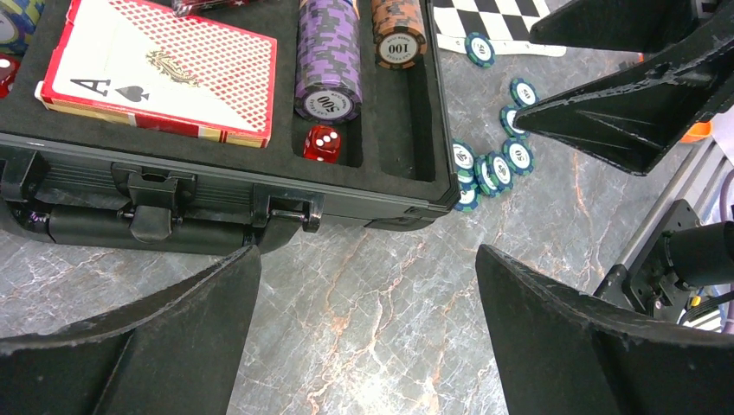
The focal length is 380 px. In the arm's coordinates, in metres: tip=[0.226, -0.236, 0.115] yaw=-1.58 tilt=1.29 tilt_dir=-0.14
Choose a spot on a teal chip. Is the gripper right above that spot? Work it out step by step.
Teal chip: at (516, 150)
Spot straight below the gripper: (301, 294)
Gap right in the picture ≈ 0.204 m
Gap up in the picture ≈ 0.150 m
Picture right, in the arm's axes = (cos(yaw), sin(yaw)) = (cos(-1.58), sin(-1.58)) = (-0.009, -1.000)
Picture up, in the arm's axes = (-sin(yaw), cos(yaw)) = (1.000, -0.009)
Move = gap right × picture right + gap up × picture up = 0.204 × (-0.009, -1.000) + 0.150 × (1.000, -0.009) = (0.148, -0.205) m
Target = tip + move = (0.226, -0.236) + (0.148, -0.205) = (0.374, -0.441) m
Distance to move = √(0.148² + (-0.205)²) = 0.253 m
Lined up (within 0.02 m)? 0.253 ≥ 0.02, so no
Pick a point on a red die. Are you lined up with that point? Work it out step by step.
Red die: at (322, 146)
Spot straight below the gripper: (301, 294)
Gap right in the picture ≈ -0.009 m (measured in the arm's xy plane; from this camera angle, the point appears right of the landing spot)
Gap up in the picture ≈ 0.072 m
Picture right, in the arm's axes = (cos(yaw), sin(yaw)) = (cos(-1.58), sin(-1.58)) = (-0.009, -1.000)
Picture up, in the arm's axes = (-sin(yaw), cos(yaw)) = (1.000, -0.009)
Move = gap right × picture right + gap up × picture up = -0.009 × (-0.009, -1.000) + 0.072 × (1.000, -0.009) = (0.072, 0.008) m
Target = tip + move = (0.226, -0.236) + (0.072, 0.008) = (0.298, -0.228) m
Distance to move = √(0.072² + 0.008²) = 0.072 m
Lined up (within 0.02 m)? 0.072 ≥ 0.02, so no
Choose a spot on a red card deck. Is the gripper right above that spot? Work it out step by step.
Red card deck: at (151, 69)
Spot straight below the gripper: (301, 294)
Gap right in the picture ≈ -0.095 m
Gap up in the picture ≈ 0.084 m
Picture right, in the arm's axes = (cos(yaw), sin(yaw)) = (cos(-1.58), sin(-1.58)) = (-0.009, -1.000)
Picture up, in the arm's axes = (-sin(yaw), cos(yaw)) = (1.000, -0.009)
Move = gap right × picture right + gap up × picture up = -0.095 × (-0.009, -1.000) + 0.084 × (1.000, -0.009) = (0.085, 0.094) m
Target = tip + move = (0.226, -0.236) + (0.085, 0.094) = (0.311, -0.142) m
Distance to move = √(0.085² + 0.094²) = 0.127 m
Lined up (within 0.02 m)? 0.127 ≥ 0.02, so no
